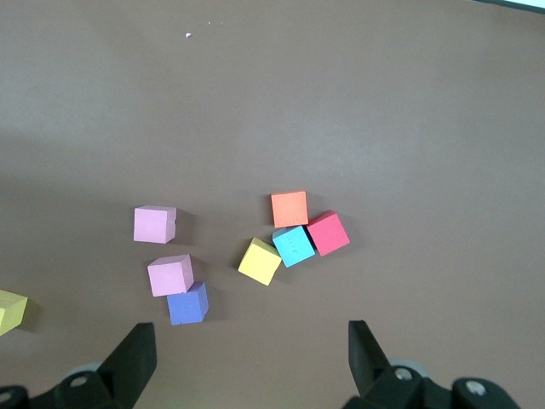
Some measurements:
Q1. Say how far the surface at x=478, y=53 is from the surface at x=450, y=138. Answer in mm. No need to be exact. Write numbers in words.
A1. One hundred sixty-four millimetres

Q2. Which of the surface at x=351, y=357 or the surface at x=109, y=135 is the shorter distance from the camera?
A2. The surface at x=351, y=357

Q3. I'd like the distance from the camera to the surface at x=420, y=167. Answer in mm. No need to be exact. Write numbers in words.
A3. Six hundred thirty-seven millimetres

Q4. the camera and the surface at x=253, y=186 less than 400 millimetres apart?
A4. No

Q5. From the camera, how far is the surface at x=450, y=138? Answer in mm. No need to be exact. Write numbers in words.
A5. Six hundred thirty millimetres

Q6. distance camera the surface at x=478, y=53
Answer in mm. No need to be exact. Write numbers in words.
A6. Six hundred twelve millimetres

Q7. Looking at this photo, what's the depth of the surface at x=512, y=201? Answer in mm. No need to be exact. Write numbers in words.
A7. Six hundred forty-one millimetres

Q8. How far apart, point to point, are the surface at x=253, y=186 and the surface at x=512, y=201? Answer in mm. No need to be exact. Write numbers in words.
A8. Five hundred nine millimetres

